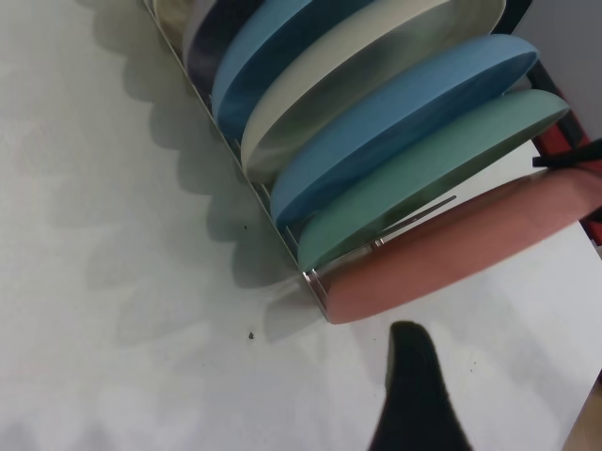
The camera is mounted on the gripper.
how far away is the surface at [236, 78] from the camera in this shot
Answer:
About 332 millimetres
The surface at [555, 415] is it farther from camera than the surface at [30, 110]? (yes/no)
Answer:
Yes
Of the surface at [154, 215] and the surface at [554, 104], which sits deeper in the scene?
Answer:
The surface at [154, 215]
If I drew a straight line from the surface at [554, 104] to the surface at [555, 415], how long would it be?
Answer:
About 381 millimetres
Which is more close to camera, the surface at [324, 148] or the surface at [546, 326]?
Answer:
The surface at [324, 148]
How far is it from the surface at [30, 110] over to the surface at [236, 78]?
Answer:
About 127 millimetres
